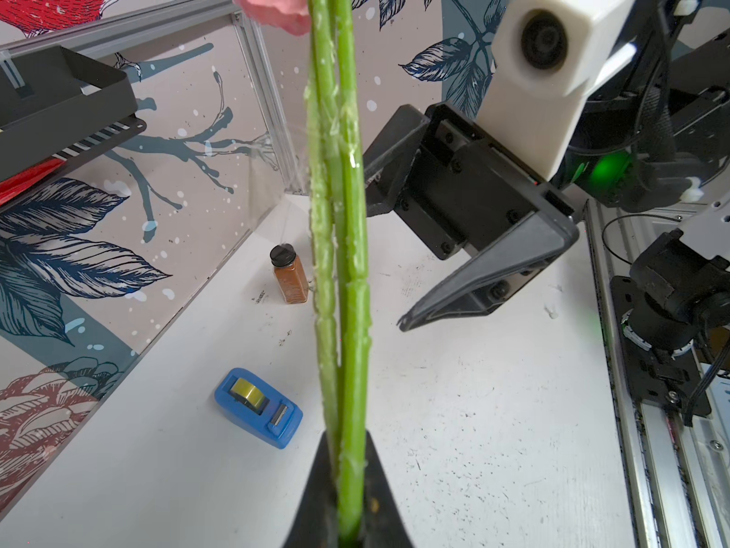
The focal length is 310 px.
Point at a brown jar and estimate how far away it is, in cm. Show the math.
Position in the image: (286, 261)
Edges: (280, 245), (299, 303)
Size in pixels = sqrt((299 - 280)**2 + (303 - 245)**2) = 61 px
True size ~ 11.2 cm
Depth = focal length * true size / size in pixels = 310 * 11.2 / 61 = 56.9 cm
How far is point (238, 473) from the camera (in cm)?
39.9
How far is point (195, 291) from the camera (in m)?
0.691
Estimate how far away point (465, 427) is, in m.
0.391
